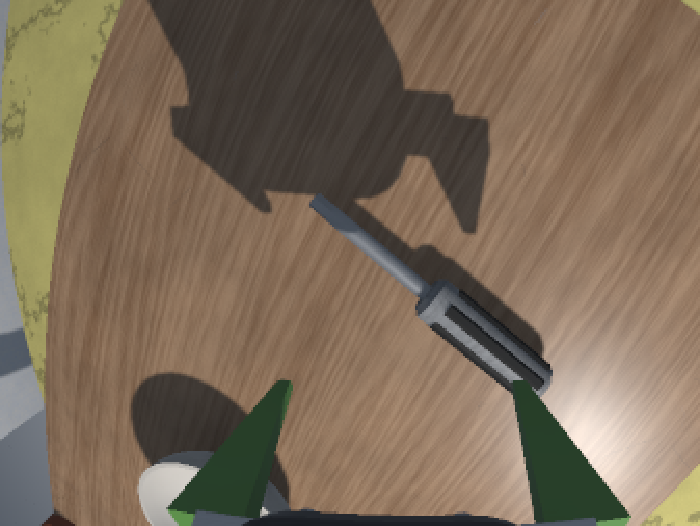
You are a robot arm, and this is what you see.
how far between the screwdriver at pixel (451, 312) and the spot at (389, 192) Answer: 5.9 cm
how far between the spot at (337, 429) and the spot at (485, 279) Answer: 11.5 cm
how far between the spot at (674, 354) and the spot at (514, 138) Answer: 13.1 cm
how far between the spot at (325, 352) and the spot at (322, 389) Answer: 2.2 cm
